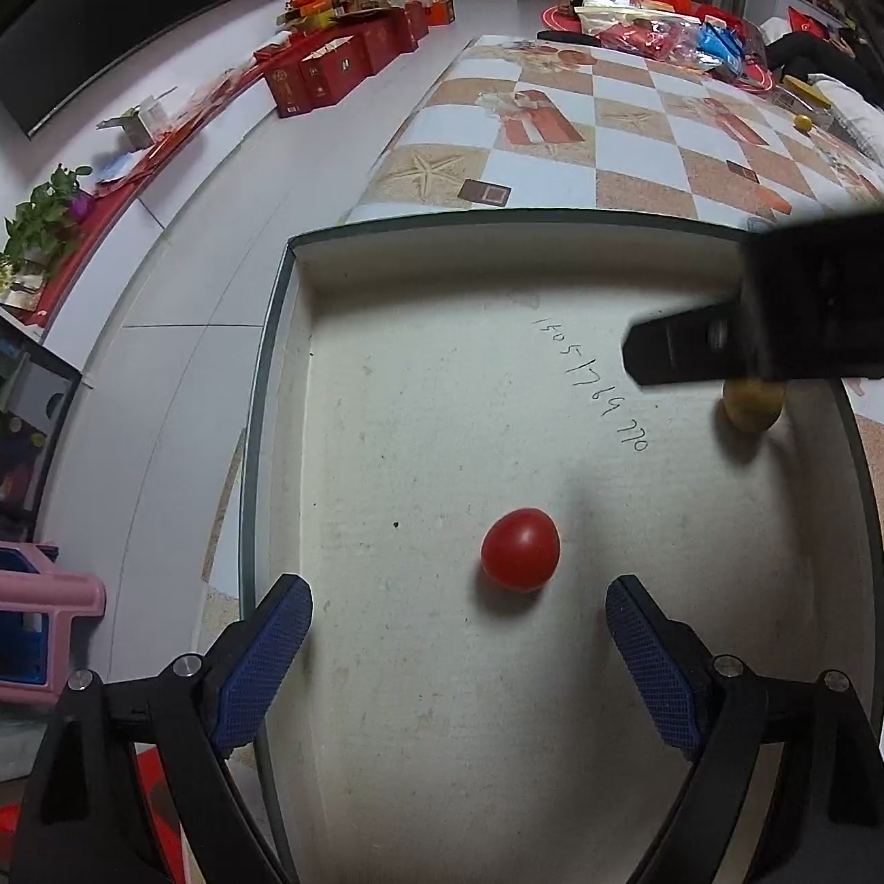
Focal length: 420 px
Which side edge, right or left, could the shallow box at <591, 714> reach with the shorter sideways trip? -> right
Someone directly behind the camera, looking where it looks, wants to face the shallow box at <591, 714>. Should they turn right or left? -> right
